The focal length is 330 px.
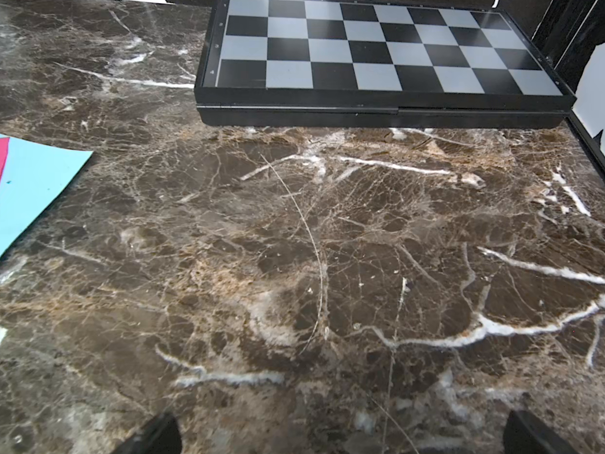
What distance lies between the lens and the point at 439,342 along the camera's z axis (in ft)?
0.53

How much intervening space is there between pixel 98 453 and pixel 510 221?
24.6cm

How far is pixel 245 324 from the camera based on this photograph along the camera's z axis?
0.546 ft

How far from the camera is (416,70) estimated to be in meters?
0.25

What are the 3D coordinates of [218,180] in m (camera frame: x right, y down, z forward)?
(-0.053, -0.027, 0.220)

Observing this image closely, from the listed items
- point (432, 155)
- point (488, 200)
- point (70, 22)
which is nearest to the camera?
point (488, 200)

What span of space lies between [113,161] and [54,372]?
124 millimetres

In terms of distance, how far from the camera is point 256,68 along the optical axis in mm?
241

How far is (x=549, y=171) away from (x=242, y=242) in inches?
9.06

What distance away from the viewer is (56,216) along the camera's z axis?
0.665ft

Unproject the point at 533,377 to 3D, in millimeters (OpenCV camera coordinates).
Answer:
(116, 70, 150)

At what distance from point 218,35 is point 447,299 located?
0.25 metres

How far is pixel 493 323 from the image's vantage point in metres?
0.17

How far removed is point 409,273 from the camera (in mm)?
183

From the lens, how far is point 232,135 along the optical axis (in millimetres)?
245

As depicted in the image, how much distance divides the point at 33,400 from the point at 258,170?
6.06 inches

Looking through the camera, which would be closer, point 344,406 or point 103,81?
point 344,406

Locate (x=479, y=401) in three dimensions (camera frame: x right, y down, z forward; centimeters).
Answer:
(8.5, 7.7, 14.5)

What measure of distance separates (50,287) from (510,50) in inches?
14.32

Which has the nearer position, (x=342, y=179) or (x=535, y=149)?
(x=342, y=179)

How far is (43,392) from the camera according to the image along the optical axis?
0.492ft

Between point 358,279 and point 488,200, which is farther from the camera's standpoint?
point 488,200

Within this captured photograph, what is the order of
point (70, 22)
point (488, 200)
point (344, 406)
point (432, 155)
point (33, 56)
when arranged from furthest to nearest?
point (70, 22)
point (33, 56)
point (432, 155)
point (488, 200)
point (344, 406)
